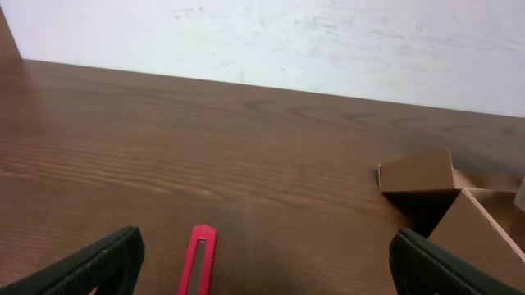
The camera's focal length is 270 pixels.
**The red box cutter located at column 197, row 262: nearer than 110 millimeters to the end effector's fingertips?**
No

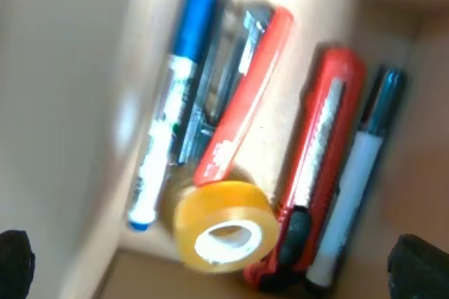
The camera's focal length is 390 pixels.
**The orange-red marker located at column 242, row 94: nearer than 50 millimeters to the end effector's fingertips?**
No

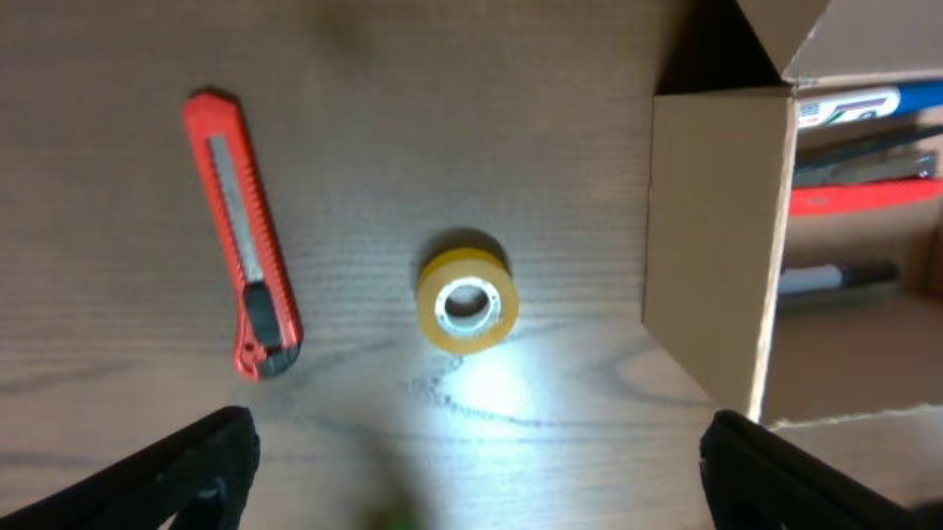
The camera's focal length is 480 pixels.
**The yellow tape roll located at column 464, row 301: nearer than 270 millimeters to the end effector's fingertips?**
Yes

